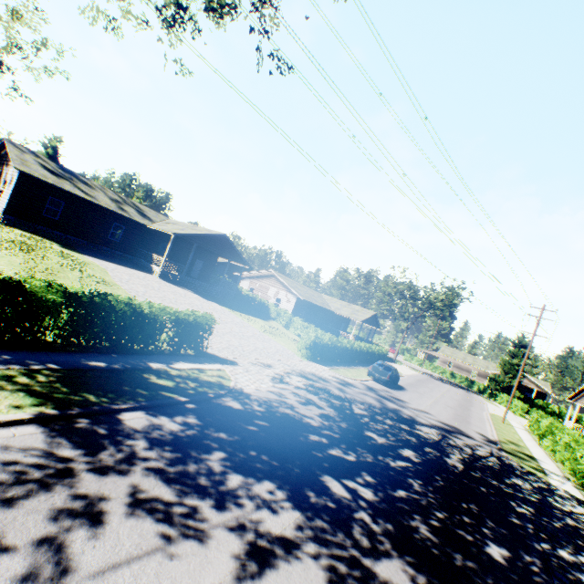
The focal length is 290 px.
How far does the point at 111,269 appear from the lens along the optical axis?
2195 centimetres

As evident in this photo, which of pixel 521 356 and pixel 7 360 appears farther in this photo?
pixel 521 356

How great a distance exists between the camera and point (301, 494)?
21.0ft

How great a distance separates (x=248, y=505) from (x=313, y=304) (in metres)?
36.3

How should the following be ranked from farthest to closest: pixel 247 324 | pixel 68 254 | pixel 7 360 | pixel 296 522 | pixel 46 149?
1. pixel 46 149
2. pixel 247 324
3. pixel 68 254
4. pixel 7 360
5. pixel 296 522

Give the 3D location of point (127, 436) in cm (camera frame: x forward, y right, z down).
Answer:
(615, -347, 305)

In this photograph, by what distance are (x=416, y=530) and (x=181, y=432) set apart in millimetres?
5873

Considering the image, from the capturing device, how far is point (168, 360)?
1099cm

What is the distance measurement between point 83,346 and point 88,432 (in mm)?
4895

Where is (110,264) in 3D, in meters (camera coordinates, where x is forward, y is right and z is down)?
(23.66, -14.67, -2.25)

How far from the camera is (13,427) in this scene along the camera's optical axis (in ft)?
17.3

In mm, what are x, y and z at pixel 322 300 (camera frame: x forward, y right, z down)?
(46406, 4858, 1378)

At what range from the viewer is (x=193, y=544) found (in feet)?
14.2

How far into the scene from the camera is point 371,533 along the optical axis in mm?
6020

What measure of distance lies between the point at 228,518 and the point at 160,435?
99.7 inches

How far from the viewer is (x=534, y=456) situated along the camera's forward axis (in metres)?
18.4

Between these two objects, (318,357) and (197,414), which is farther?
(318,357)

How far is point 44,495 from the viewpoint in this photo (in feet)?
13.9

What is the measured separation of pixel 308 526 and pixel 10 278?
9.44 m

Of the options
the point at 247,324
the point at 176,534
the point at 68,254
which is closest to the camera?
the point at 176,534

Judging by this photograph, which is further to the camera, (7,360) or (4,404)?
(7,360)

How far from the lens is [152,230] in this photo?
3027 centimetres

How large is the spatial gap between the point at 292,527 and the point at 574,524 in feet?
38.4
